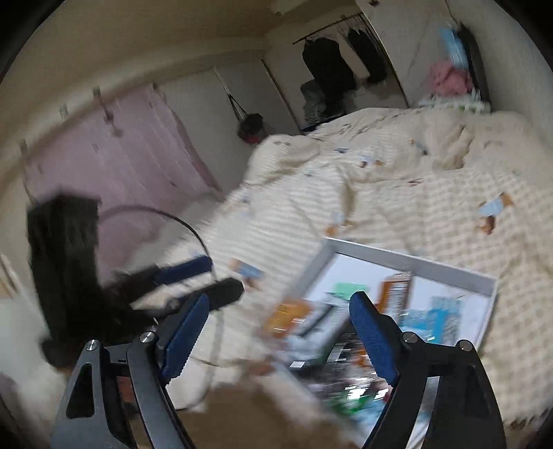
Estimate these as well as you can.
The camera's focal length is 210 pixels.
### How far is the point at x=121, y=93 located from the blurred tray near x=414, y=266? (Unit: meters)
2.046 meters

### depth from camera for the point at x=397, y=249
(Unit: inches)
10.2 inches

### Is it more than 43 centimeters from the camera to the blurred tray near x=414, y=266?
no

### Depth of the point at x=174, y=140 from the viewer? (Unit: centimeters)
146.5 centimeters

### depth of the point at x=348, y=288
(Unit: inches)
11.0 inches

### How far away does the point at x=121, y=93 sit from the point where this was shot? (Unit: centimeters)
106.8 centimeters

